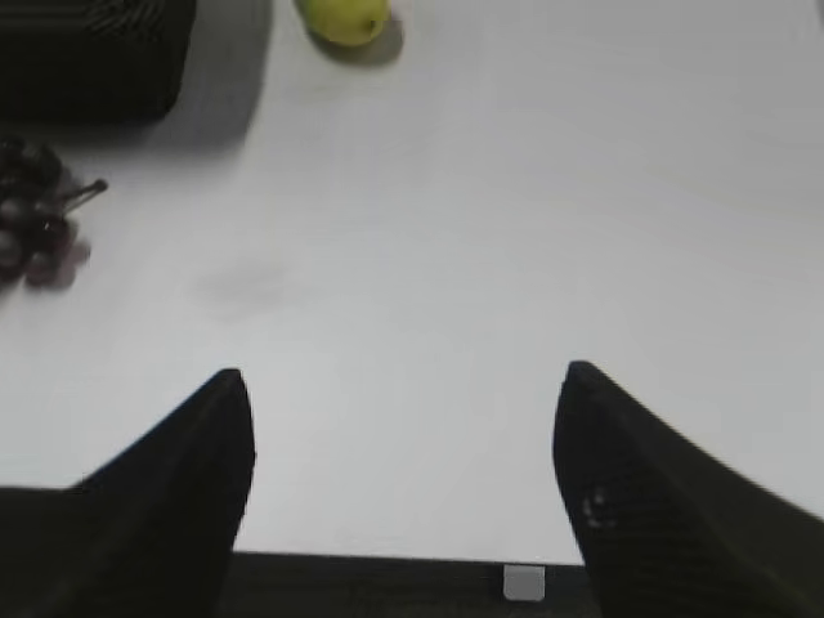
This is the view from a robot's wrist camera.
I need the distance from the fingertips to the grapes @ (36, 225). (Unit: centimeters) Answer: 30.0
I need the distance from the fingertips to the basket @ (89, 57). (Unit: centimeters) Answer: 30.7
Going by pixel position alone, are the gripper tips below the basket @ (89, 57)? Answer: yes
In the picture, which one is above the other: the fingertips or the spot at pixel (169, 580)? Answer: the fingertips
